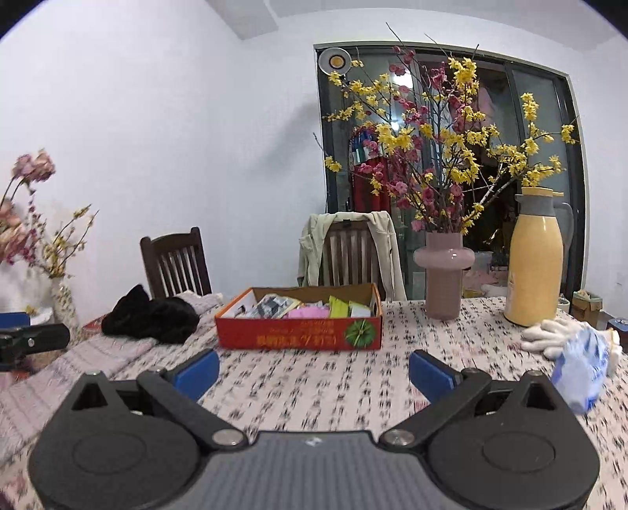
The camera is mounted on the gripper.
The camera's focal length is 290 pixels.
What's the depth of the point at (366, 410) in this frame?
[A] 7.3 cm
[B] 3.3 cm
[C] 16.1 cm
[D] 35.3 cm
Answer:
D
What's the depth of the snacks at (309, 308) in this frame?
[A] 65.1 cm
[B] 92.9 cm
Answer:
A
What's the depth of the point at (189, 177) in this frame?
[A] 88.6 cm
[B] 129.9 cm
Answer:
B
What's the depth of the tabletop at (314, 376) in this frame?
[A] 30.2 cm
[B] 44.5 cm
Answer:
B
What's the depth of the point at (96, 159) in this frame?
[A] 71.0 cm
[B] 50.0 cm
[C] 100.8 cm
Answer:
A
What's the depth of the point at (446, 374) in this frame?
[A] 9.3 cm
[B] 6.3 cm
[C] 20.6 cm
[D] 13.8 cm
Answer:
A
